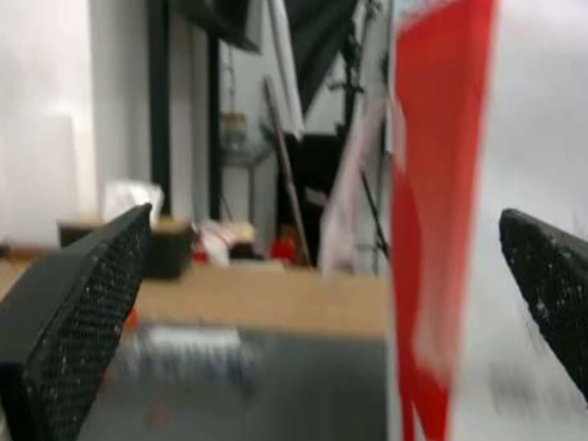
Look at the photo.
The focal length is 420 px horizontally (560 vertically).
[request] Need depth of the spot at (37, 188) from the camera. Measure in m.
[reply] Its depth is about 0.850 m.
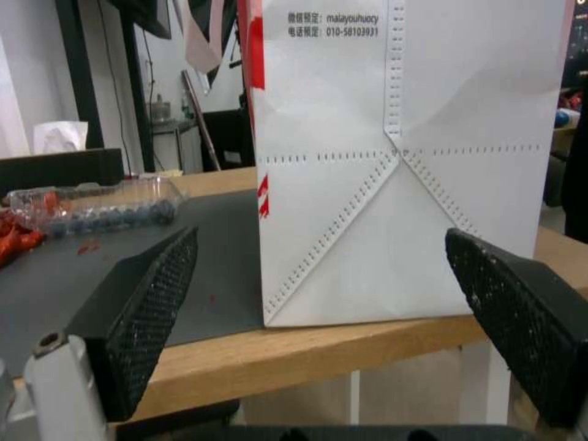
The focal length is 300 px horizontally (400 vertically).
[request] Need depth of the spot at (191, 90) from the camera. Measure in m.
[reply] Its depth is about 2.500 m.
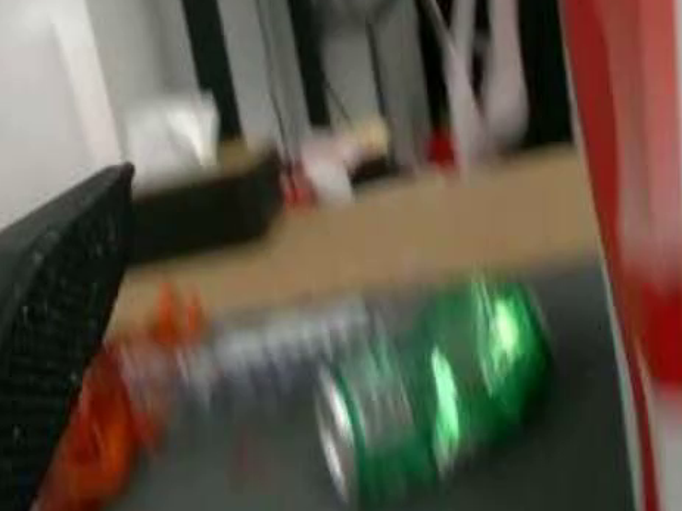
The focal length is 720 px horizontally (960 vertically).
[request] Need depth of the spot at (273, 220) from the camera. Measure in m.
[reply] Its depth is about 0.843 m.
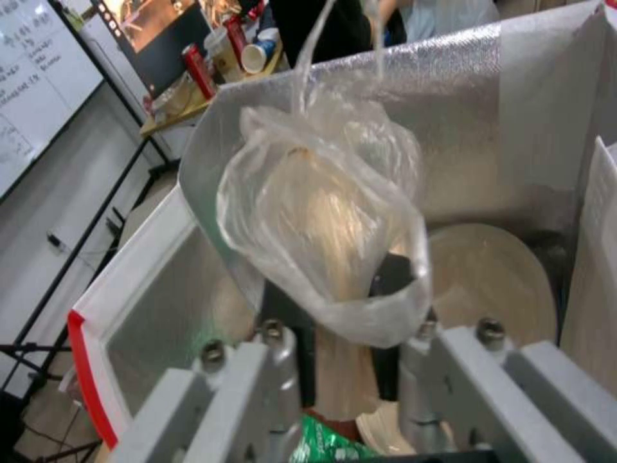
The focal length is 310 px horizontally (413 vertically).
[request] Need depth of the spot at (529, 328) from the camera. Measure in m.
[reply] Its depth is about 0.262 m.
